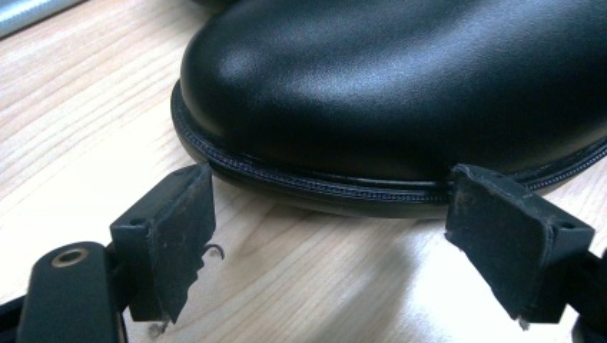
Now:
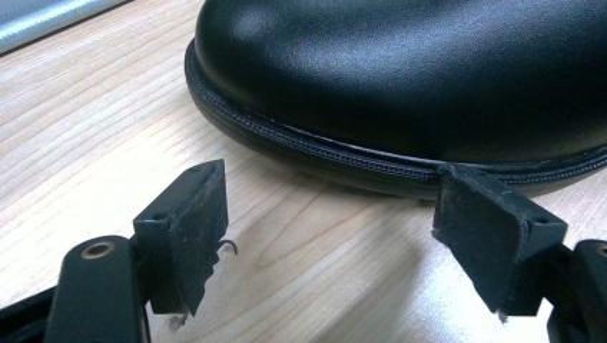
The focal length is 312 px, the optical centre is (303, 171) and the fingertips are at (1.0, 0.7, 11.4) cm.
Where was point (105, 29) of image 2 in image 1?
[73, 25]
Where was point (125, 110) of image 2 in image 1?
[100, 110]
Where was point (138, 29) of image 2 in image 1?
[107, 25]
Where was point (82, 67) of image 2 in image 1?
[52, 66]
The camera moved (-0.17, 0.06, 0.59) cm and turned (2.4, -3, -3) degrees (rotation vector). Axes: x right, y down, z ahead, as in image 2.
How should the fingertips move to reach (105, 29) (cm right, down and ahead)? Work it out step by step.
Same point in image 1: (73, 25)
Lens distortion: small
Without the rotation = (73, 25) rotated by (-2.4, 3, 3) degrees = (108, 35)
Shift in y = 35 - 29 = 6 px, too small to triangulate
Depth by eye ≈ 16.4 cm
Right of the camera ≈ -10.6 cm
Down from the camera ≈ -7.6 cm
From the fingertips = (right, down, depth) - fingertips = (-10.6, -7.6, 16.4) - (1.0, 0.7, 11.4) = (-11.6, -8.3, 5.0) cm
Is that point where the fingertips would close? no
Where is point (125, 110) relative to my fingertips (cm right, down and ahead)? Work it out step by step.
Same point in image 1: (100, 110)
Lens distortion: small
Without the rotation = (100, 110) rotated by (-2.4, 3, 3) degrees = (127, 115)
Shift in y = 115 - 110 = 5 px, too small to triangulate
Depth by eye ≈ 13.9 cm
Right of the camera = (x - centre x) * depth / focal length = (125 - 303) * 13.9 / 312 = -7.9 cm
Down from the camera = (y - centre y) * depth / focal length = (110 - 171) * 13.9 / 312 = -2.7 cm
From the fingertips = (right, down, depth) - fingertips = (-7.9, -2.7, 13.9) - (1.0, 0.7, 11.4) = (-8.9, -3.4, 2.5) cm
Is that point where the fingertips would close? no
